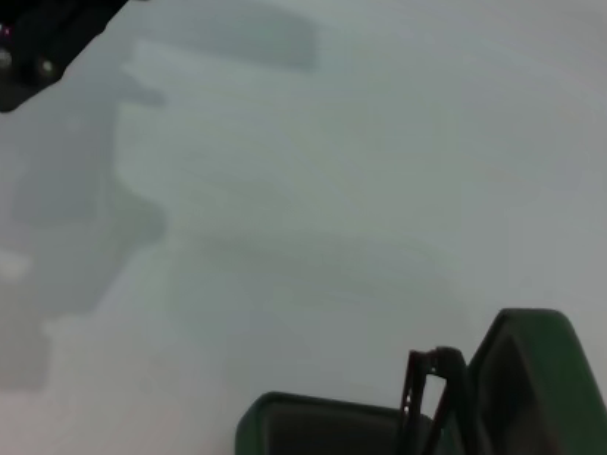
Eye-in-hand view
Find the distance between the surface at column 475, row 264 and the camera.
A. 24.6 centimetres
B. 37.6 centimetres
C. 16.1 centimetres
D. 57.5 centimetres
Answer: B. 37.6 centimetres
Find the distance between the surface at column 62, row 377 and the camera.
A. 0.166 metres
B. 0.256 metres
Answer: B. 0.256 metres
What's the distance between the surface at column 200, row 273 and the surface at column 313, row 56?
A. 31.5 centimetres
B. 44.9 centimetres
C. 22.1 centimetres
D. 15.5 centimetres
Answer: D. 15.5 centimetres
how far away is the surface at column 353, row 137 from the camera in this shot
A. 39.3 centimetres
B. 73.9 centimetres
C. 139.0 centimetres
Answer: A. 39.3 centimetres
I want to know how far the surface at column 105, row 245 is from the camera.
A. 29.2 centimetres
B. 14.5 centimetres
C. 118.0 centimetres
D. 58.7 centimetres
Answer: A. 29.2 centimetres
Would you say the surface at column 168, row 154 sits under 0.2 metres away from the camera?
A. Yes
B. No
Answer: B. No
